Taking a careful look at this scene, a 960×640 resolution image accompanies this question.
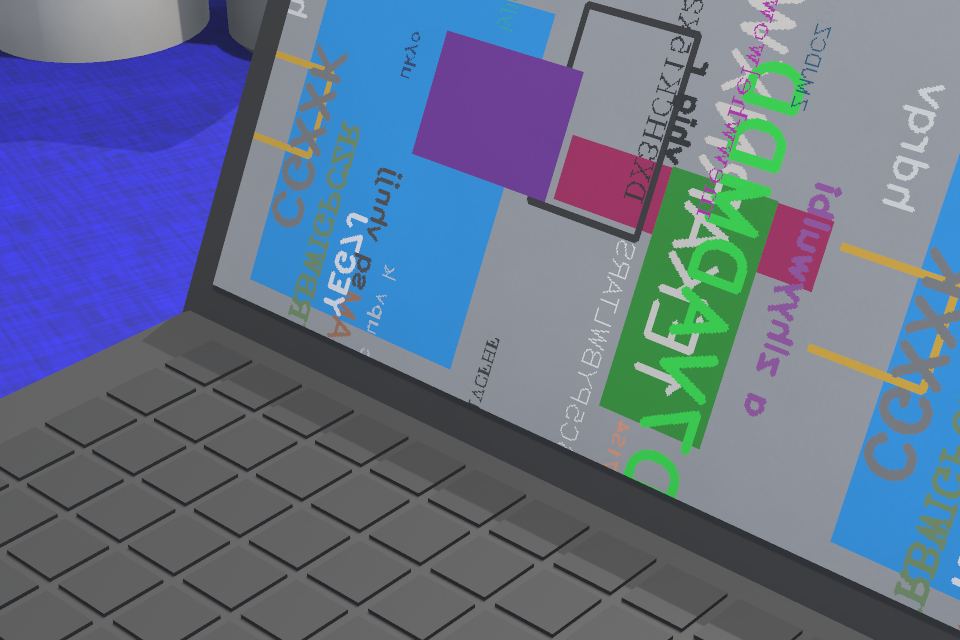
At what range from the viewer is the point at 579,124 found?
0.441 m

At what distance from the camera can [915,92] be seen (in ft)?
1.276

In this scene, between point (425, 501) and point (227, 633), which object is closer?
point (227, 633)

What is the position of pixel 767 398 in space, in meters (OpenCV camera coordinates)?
(0.062, 0.017, 0.406)

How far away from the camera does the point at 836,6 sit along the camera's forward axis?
0.401 m

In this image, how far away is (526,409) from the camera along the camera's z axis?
1.461 feet

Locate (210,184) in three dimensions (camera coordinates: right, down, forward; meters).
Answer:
(-0.088, -0.044, 0.619)

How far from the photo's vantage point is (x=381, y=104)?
47.9 cm

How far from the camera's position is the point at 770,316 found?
1.334 feet

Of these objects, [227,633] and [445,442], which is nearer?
[227,633]

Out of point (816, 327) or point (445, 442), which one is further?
point (445, 442)

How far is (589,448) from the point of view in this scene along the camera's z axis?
0.434 m

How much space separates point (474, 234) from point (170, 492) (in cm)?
9.5

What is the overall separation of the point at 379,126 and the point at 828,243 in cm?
13.2

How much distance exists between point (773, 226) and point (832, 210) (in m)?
0.014

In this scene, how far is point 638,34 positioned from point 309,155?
10.4 centimetres

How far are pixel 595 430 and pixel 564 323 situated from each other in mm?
26

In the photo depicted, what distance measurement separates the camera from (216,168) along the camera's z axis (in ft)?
2.068

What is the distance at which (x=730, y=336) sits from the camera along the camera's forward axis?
0.412m

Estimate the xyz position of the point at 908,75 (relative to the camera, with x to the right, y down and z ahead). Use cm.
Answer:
(8.9, -5.1, 39.0)
